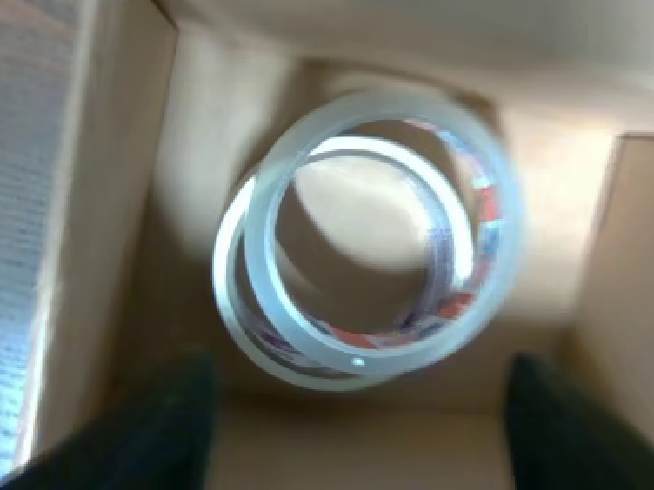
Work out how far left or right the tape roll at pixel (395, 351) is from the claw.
14 millimetres to the right

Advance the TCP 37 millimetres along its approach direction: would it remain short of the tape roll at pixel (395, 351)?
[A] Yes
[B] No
[A] Yes

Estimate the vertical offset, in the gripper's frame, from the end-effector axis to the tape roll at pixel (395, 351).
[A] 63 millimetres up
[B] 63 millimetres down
[B] 63 millimetres down

